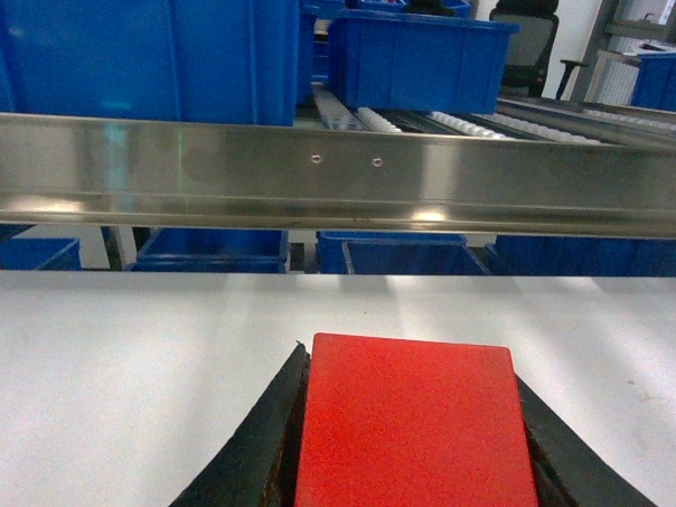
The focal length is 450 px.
camera to the magnetic block at pixel <414, 429> longer than camera to the white tabletop at pixel <118, 362>? Answer: No.
For this image, determine the depth of the surface at <469, 367>. Use inches. Answer: 3.1 inches.
How far back from the lens is the surface at <131, 10> (inches)? Answer: 14.2 inches.
If I'm looking through this camera, how far away is the surface at <62, 473> (inches)? Answer: 12.5 inches.
The surface at <387, 160> is how far from the camera (inches)? Answer: 16.1 inches.
What distance separates the surface at <369, 90> from the camera (inches)? Answer: 34.6 inches.
